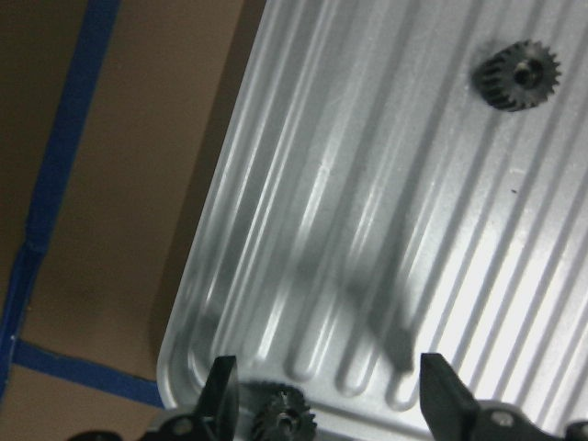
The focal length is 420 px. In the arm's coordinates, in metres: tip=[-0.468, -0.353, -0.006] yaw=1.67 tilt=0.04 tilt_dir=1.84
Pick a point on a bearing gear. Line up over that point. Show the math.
Bearing gear: pixel (517, 78)
Spot straight below the gripper: (328, 377)
Gap right in the image ≈ 0.063 m
Gap up in the image ≈ 0.105 m
Image right, in the arm's axes = (cos(yaw), sin(yaw)) = (cos(1.67), sin(1.67)) = (-0.099, 0.995)
Image up, in the arm's axes = (-sin(yaw), cos(yaw)) = (-0.995, -0.099)
Move = gap right × image right + gap up × image up = 0.063 × (-0.099, 0.995) + 0.105 × (-0.995, -0.099) = (-0.111, 0.052) m
Target = tip + move = (-0.468, -0.353) + (-0.111, 0.052) = (-0.579, -0.301) m
Distance to move = √((-0.111)² + 0.052²) = 0.123 m
Lined up to begin with (within 0.02 m)? 0.123 ≥ 0.02, so no
